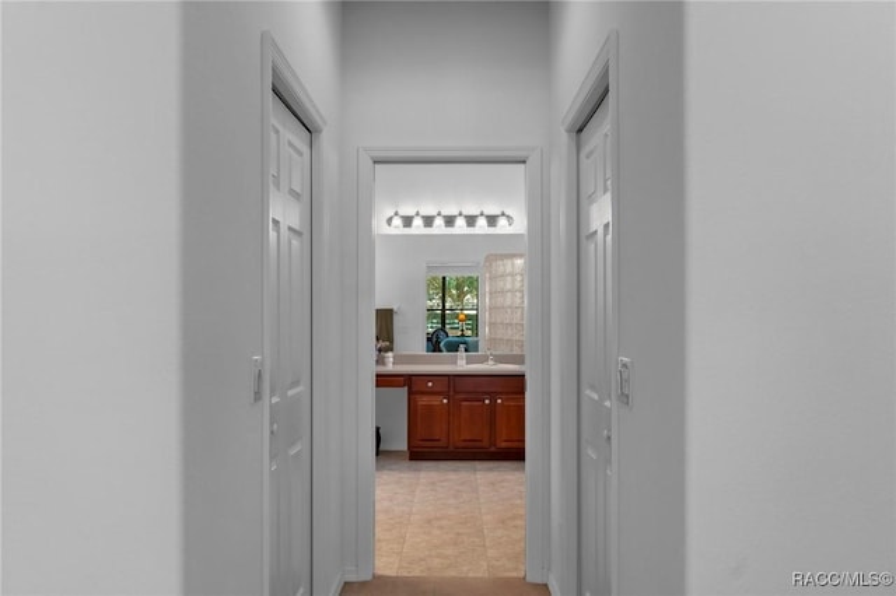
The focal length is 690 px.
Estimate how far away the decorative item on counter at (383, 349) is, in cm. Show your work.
Endpoints: (380, 336), (380, 363)
Real span ≈ 24.1 cm
Apparent span = 363 − 336 = 27 px
Distance from the camera = focal length × real span ÷ apparent span = 690 × 24.1 ÷ 27 = 615.9 cm
